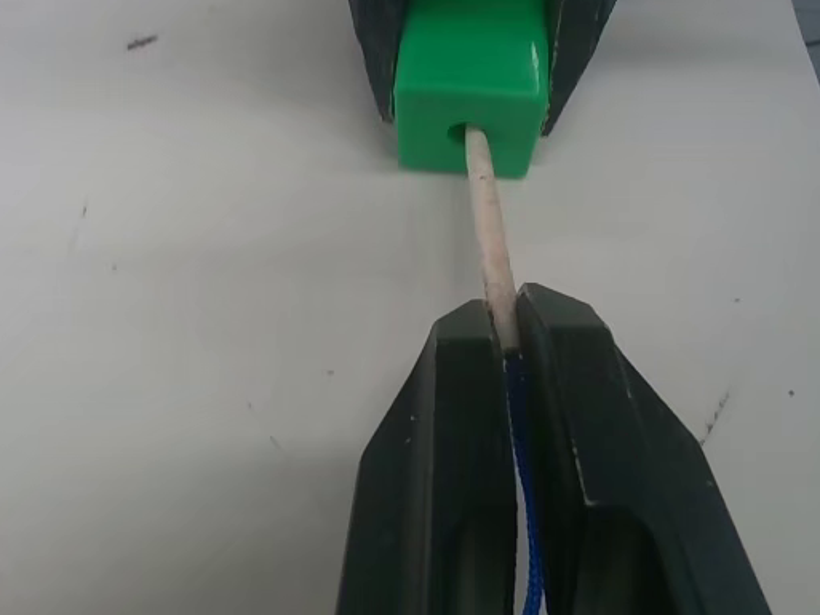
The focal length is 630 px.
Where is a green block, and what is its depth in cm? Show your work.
Pixel: (472, 66)
Opposite edges: (396, 70), (547, 82)
Size in the image = sqrt((547 - 396)^2 + (82 - 70)^2) = 151 px
Physical size: about 2.8 cm
Distance from the camera = focal length * physical size / size in the image = 630 * 2.8 / 151 = 11.7 cm
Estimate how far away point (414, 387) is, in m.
0.075
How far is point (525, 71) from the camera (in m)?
0.116
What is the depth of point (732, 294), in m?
0.128
